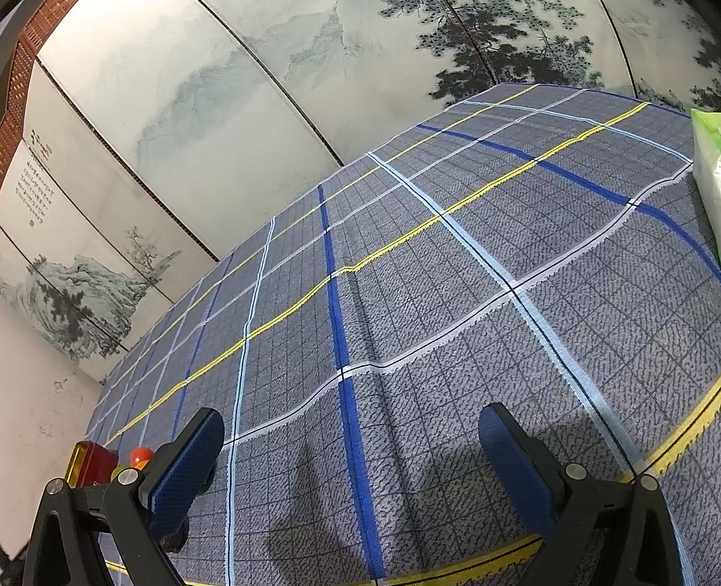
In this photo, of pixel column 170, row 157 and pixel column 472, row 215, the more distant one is pixel column 170, row 157.
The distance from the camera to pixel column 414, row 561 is 8.0 centimeters.
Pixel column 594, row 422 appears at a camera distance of 8.2 centimeters.
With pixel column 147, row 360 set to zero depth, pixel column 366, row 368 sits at -32.5 centimeters.
